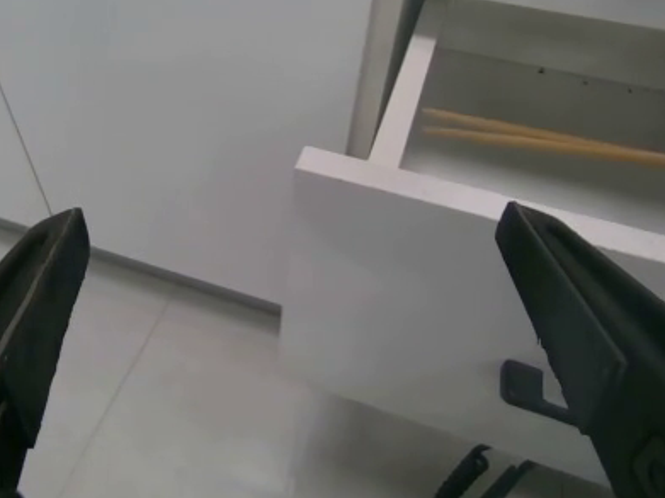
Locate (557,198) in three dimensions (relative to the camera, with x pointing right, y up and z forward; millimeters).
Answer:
(181, 42, 481)

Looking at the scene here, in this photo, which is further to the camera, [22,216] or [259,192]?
[22,216]

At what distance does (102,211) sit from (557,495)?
0.553 m

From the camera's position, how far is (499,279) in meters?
0.244

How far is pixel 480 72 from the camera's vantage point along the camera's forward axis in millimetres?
572

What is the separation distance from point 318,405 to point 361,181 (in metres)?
0.440

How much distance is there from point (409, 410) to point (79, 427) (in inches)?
15.50

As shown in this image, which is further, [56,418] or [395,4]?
[56,418]

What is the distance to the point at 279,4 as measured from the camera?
355 millimetres

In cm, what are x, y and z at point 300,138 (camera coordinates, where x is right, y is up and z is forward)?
(-2.7, 8.7, 43.3)

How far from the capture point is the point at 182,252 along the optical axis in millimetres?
587

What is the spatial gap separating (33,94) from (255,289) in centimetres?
29.5

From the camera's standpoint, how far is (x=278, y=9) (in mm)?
357

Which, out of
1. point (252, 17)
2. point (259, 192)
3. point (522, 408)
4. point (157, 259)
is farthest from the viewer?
point (157, 259)

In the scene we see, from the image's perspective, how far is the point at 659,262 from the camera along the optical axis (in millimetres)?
224

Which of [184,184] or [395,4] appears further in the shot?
[184,184]

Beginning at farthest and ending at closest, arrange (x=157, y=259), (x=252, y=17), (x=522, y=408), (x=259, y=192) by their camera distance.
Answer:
1. (x=157, y=259)
2. (x=259, y=192)
3. (x=252, y=17)
4. (x=522, y=408)

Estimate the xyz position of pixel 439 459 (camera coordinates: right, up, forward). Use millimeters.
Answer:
(108, -219, 591)

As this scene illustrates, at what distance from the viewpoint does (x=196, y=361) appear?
2.045 feet

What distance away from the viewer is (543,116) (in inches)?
21.37

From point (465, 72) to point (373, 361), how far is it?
36.4 centimetres

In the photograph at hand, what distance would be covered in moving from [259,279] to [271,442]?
17.3 centimetres

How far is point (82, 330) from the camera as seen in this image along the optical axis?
0.633 metres
